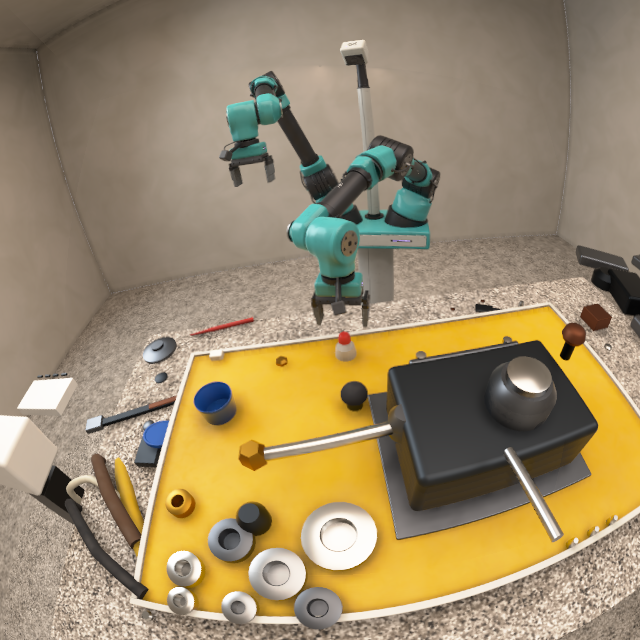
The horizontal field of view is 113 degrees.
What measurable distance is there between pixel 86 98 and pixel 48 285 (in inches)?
67.44

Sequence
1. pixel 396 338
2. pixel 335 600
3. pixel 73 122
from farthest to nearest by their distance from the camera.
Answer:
pixel 73 122
pixel 396 338
pixel 335 600

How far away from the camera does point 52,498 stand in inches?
22.25

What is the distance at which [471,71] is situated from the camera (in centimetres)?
201.3

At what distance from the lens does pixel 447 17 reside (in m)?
1.719

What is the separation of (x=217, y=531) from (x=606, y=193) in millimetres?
3606

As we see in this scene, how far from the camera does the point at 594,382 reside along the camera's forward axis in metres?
0.580

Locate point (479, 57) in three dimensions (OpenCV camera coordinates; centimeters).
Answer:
(138.3, -227.5, 192.4)

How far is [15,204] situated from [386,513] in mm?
3090

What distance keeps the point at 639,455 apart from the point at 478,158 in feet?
9.404

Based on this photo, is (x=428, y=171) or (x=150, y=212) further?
(x=150, y=212)

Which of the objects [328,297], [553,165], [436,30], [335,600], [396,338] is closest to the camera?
[335,600]

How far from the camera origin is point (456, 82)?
2087mm

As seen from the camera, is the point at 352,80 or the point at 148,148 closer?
the point at 352,80

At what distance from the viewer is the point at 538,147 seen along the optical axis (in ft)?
7.862

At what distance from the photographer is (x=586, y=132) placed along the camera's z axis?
2021 millimetres

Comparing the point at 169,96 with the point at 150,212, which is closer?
the point at 169,96

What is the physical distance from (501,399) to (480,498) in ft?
0.620

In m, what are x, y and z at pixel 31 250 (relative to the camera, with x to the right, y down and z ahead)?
(-2.392, -0.576, 1.900)

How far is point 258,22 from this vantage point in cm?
175.0

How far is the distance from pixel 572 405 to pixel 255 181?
2716 millimetres

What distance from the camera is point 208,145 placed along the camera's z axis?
92.31 inches

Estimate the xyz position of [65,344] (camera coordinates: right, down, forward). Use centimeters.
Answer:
(-227.4, 21.9, 227.8)
